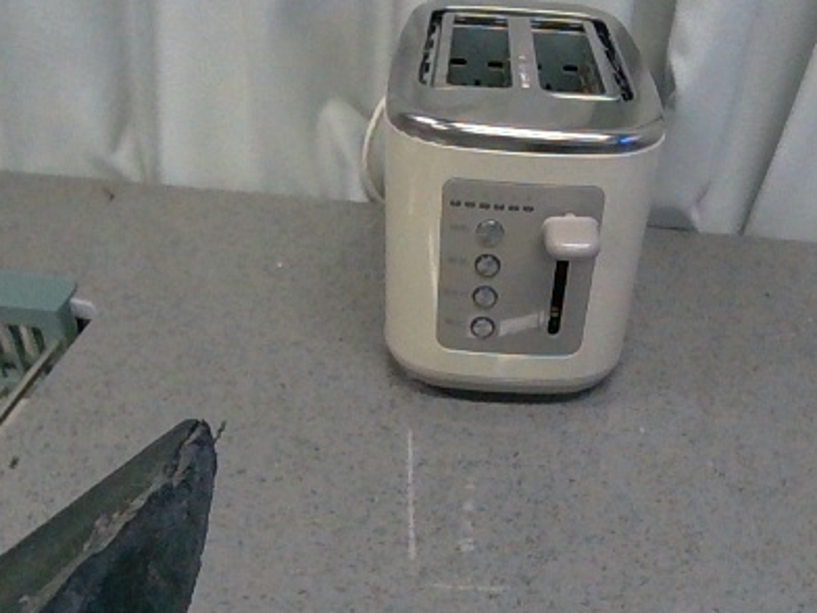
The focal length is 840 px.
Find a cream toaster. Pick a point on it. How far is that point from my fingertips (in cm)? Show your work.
Where the fingertips would meet: pixel (558, 449), depth ~ 10.2 cm
Cream toaster: pixel (524, 130), depth ~ 41.7 cm
Forward = object depth - fingertip depth = 41.7 - 10.2 = 31.5 cm
Right of the fingertips ~ 1.5 cm
Down from the fingertips ~ -10.2 cm
Distance = sqrt(forward**2 + right**2 + down**2) = sqrt(31.5**2 + 1.5**2 + (-10.2)**2) = 33.1 cm
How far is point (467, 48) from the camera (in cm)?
53.5
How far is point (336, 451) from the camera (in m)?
0.476
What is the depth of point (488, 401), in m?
0.522
